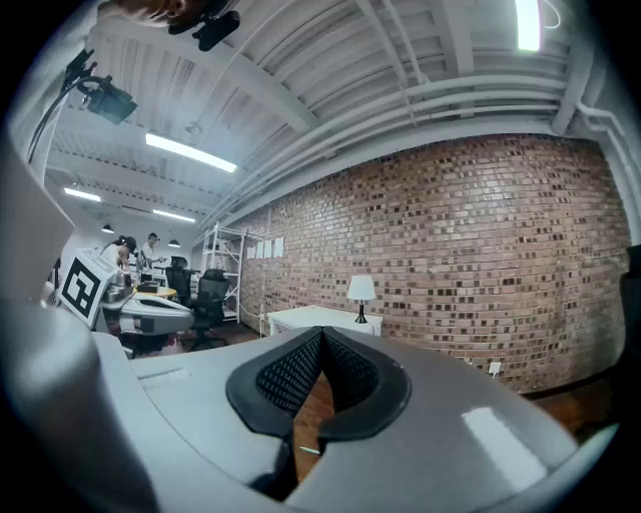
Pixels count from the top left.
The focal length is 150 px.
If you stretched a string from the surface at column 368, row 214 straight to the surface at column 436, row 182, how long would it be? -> 0.71 m
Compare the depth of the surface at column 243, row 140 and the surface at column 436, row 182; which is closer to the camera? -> the surface at column 436, row 182
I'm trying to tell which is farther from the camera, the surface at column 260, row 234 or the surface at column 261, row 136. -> the surface at column 260, row 234
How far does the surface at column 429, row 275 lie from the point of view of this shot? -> 1.06 m
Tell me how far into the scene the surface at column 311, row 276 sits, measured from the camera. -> 1.78 m
